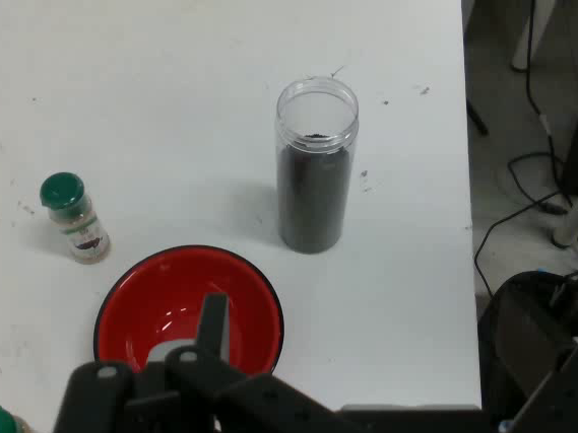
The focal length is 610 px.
Could you tell me whether the jar near (317,111) would fit into a gap 1 inch wide? Answer yes or no.
Answer: No.
Give the depth of the jar near (317,111) relative to the camera.
Answer: 18.4 inches.
How far apart are the jar near (317,111) and the red bowl near (150,308) in real space, point to point?
Answer: 8.9 inches.
